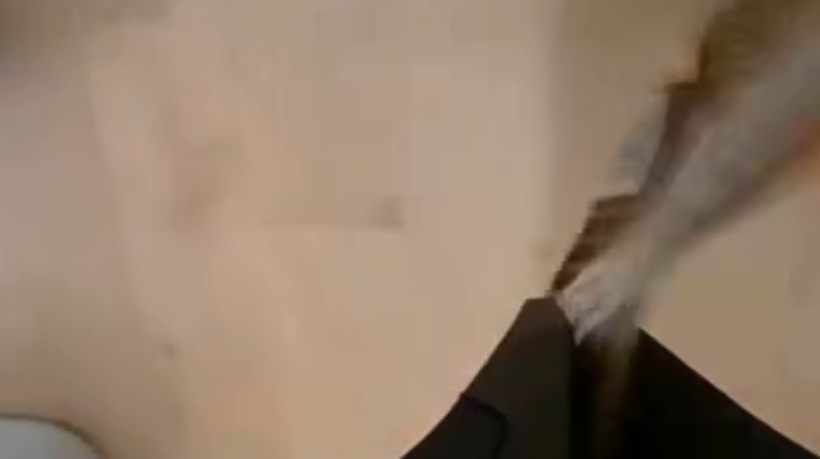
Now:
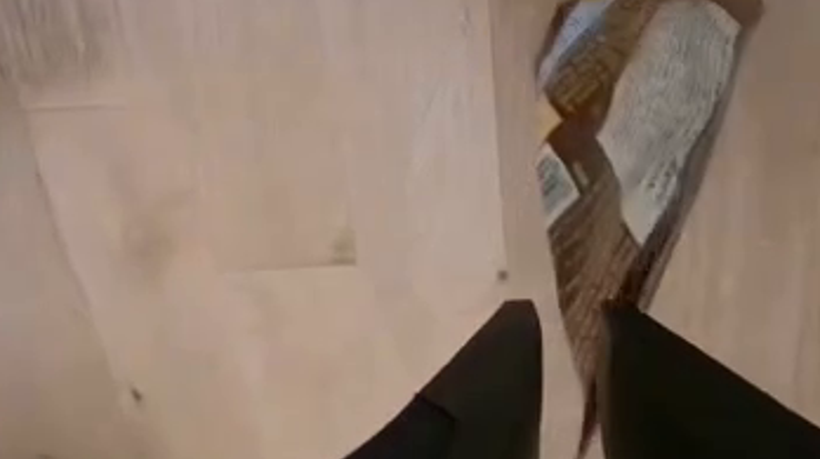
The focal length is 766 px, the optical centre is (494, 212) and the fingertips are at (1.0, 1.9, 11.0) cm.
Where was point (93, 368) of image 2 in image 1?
[129, 319]
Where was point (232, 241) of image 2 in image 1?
[278, 198]
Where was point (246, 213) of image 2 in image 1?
[295, 170]
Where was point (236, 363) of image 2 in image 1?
[273, 321]
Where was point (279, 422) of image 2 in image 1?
[309, 384]
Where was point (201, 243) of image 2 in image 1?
[248, 199]
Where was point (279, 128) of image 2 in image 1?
[335, 87]
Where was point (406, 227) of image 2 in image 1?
[453, 193]
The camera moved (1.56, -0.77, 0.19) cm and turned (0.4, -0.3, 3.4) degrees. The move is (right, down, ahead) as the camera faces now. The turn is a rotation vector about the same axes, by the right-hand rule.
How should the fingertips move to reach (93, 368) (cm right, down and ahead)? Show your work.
Same point in image 1: (129, 319)
Lens distortion: small
Without the rotation = (129, 319) rotated by (-0.4, 0.3, -3.4) degrees = (141, 346)
Disparity in x = 141 - 93 = 48 px
Pixels from centre = 141 - 494 = -353 px
Depth = (focal length · move right - pixels from centre · move ahead) / disparity = (766 · 1.56 - (-353) · 0.19) / 48 = (1194.96 - (-67.07)) / 48 = 1262.03 / 48 = 26.3 cm
Right of the camera = (x - centre x) · depth / focal length = (93 - 494) · 26.3 / 766 = -13.8 cm
Down from the camera = (y - centre y) · depth / focal length = (368 - 212) · 26.3 / 766 = 5.4 cm
From the fingertips = (right, down, depth) - fingertips = (-13.8, 5.4, 26.3) - (1.0, 1.9, 11.0) = (-14.8, 3.5, 15.3) cm
Between the fingers? no
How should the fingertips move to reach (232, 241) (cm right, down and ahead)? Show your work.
Same point in image 1: (278, 198)
Lens distortion: small
Without the rotation = (278, 198) rotated by (-0.4, 0.3, -3.4) degrees = (282, 216)
Disparity in x = 282 - 232 = 50 px
Pixels from centre = 282 - 494 = -212 px
Depth = (focal length · move right - pixels from centre · move ahead) / disparity = (766 · 1.56 - (-212) · 0.19) / 50 = (1194.96 - (-40.28)) / 50 = 1235.24 / 50 = 24.7 cm
Right of the camera = (x - centre x) · depth / focal length = (232 - 494) · 24.7 / 766 = -8.4 cm
Down from the camera = (y - centre y) · depth / focal length = (241 - 212) · 24.7 / 766 = 0.9 cm
From the fingertips = (right, down, depth) - fingertips = (-8.4, 0.9, 24.7) - (1.0, 1.9, 11.0) = (-9.4, -1.0, 13.7) cm
Between the fingers? no
